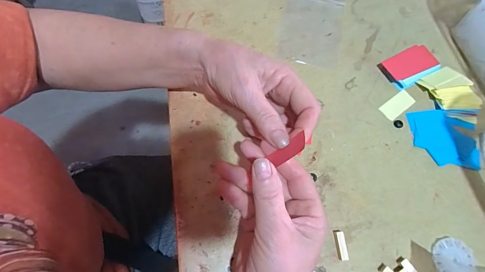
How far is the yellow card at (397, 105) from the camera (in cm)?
34.5
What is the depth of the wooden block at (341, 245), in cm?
28.1
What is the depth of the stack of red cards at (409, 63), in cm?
35.9
